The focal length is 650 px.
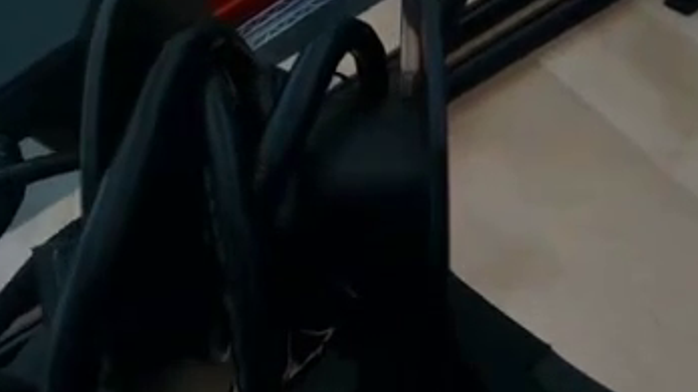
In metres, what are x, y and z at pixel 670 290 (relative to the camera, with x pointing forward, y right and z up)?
(0.349, 0.175, -0.051)

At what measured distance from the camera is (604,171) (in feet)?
1.362

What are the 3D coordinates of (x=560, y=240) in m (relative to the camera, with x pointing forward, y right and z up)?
(0.399, 0.131, -0.027)

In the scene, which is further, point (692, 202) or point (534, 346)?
point (692, 202)

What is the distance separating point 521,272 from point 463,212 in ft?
0.217

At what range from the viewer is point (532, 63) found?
0.506 metres

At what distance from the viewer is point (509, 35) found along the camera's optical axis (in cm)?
51.2

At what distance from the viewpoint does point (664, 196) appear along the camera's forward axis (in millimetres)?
385

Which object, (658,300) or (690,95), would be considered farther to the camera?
(690,95)

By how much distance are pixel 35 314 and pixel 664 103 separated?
1.700ft

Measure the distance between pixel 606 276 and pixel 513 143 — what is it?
0.129 m

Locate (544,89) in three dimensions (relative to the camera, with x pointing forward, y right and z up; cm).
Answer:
(48.3, 14.7, 8.0)

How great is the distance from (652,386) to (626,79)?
0.227 meters

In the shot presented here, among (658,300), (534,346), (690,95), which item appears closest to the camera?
(534,346)

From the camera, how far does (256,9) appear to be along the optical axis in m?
1.844

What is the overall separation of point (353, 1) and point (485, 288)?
64.82 inches

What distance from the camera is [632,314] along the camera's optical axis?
350 mm

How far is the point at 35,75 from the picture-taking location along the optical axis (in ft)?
0.632

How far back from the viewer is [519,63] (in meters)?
0.512

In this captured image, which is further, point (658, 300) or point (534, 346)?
point (658, 300)

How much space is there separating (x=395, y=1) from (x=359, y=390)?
618 mm

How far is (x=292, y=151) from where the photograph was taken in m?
0.103

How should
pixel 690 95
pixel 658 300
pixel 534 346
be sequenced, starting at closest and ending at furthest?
pixel 534 346 → pixel 658 300 → pixel 690 95
